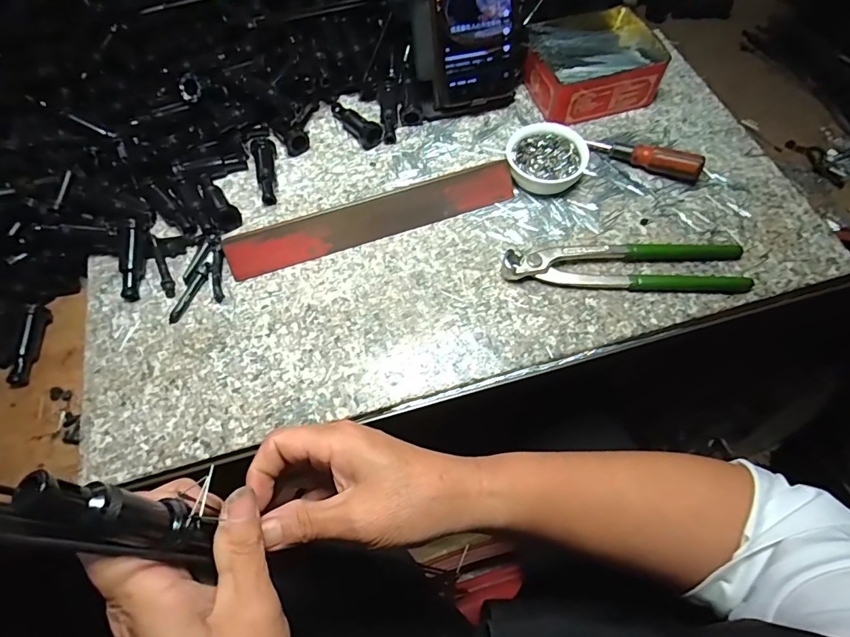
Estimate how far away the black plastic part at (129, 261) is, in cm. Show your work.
Edges: (128, 220), (130, 302)
True size across the line of sight ≈ 7.0 cm
Size in pixels = √((130 - 128)² + (302 - 220)²) = 82 px
Focal length ≈ 470 px
Distance from the camera = focal length · true size / size in pixels = 470 · 7.0 / 82 = 40.1 cm
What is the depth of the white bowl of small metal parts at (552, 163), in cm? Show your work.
Edges: (505, 154), (589, 154)
True size across the line of sight ≈ 7.9 cm
Size in pixels = 589 - 505 = 84 px
Distance from the camera = focal length · true size / size in pixels = 470 · 7.9 / 84 = 44.2 cm
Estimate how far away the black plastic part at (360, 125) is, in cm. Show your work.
Edges: (334, 101), (377, 146)
True size across the line of sight ≈ 6.2 cm
Size in pixels = √((377 - 334)² + (146 - 101)²) = 62 px
Distance from the camera = focal length · true size / size in pixels = 470 · 6.2 / 62 = 47.0 cm
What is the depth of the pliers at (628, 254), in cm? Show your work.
Edges: (502, 277), (752, 279)
True size across the line of sight ≈ 20.7 cm
Size in pixels = √((752 - 502)² + (279 - 277)²) = 250 px
Distance from the camera = focal length · true size / size in pixels = 470 · 20.7 / 250 = 38.9 cm
